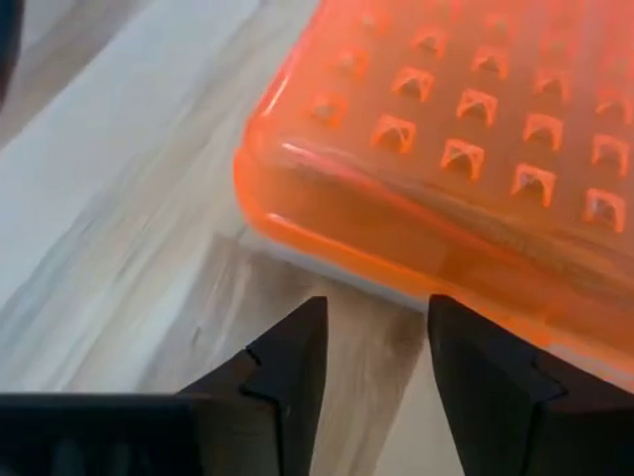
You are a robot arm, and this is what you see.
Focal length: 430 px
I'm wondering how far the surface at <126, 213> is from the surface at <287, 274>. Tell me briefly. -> Straight line: 6.5 centimeters.
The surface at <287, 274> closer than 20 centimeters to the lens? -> Yes
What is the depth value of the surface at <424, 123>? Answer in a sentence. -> It's roughly 11.0 centimeters from the lens.
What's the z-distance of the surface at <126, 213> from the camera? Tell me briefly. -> 16.3 centimeters from the camera.
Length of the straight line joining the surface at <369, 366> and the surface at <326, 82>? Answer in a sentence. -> My estimate is 9.0 centimeters.
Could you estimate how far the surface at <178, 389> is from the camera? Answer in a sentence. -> It's roughly 13.8 centimeters from the lens.
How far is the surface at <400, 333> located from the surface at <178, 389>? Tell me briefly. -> roughly 7.5 centimeters
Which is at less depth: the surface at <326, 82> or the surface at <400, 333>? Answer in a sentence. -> Pretty sure it's the surface at <326, 82>.
